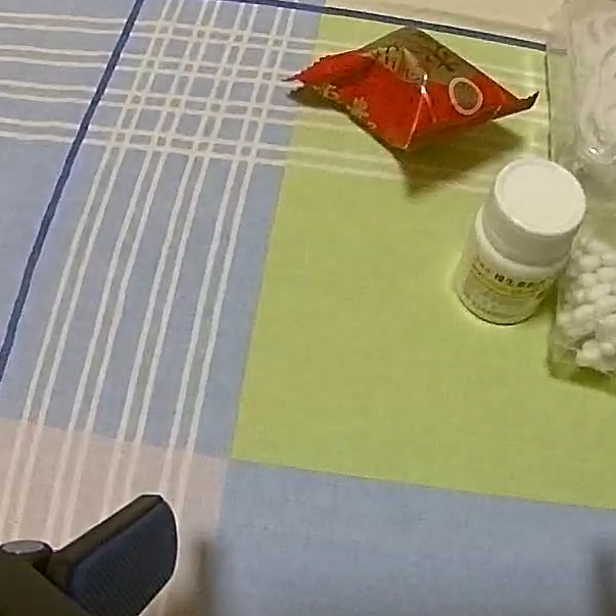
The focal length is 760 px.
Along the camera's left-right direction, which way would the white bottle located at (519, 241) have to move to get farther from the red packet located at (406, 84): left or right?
Right.
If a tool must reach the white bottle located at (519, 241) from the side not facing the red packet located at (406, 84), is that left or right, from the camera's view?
Right.
